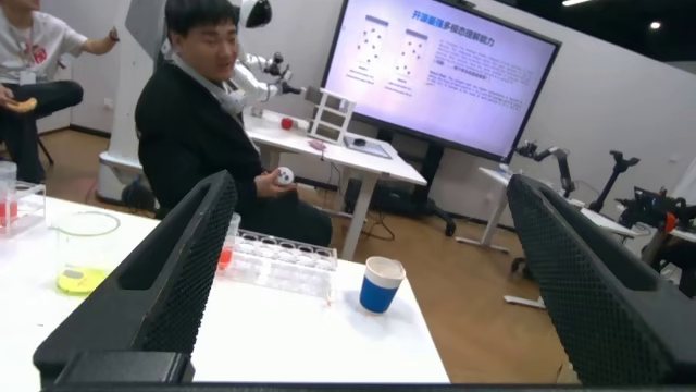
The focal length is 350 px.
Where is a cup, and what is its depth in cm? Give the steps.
Pixel: (385, 272)
Endpoints: (377, 313), (388, 258)
Size in the image = √((388 - 377)² + (313 - 258)²) = 56 px
Physical size ≈ 10.6 cm
Distance = focal length × physical size / size in the image = 350 × 10.6 / 56 = 66.2 cm
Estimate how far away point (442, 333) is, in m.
1.904
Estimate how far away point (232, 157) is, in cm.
114.2
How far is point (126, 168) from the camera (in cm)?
217.8
